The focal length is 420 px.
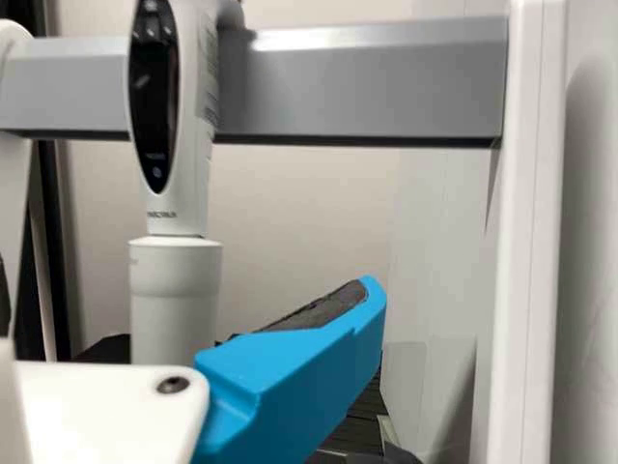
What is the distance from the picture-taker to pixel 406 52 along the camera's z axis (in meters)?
0.175

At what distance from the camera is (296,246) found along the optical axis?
868mm

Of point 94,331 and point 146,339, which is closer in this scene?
point 146,339

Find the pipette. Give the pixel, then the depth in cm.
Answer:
(172, 127), 15.9 cm

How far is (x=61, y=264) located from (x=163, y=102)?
38.89 inches

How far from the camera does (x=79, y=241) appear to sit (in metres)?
0.996

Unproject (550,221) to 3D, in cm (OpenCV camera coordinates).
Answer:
(8.7, -0.4, 15.3)

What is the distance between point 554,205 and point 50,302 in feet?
3.559

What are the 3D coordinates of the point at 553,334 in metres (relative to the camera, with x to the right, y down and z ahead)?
(0.087, 0.036, 0.151)

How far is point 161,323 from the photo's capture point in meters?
0.161

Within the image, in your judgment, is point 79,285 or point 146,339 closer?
point 146,339

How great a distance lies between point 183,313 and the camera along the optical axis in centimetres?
16.2

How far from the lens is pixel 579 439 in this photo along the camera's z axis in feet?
0.577

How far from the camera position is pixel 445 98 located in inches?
6.71

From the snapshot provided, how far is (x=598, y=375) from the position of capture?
168mm

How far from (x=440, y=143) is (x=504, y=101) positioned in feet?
0.091

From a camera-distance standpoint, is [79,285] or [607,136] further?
[79,285]

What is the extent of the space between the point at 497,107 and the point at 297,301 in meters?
0.752
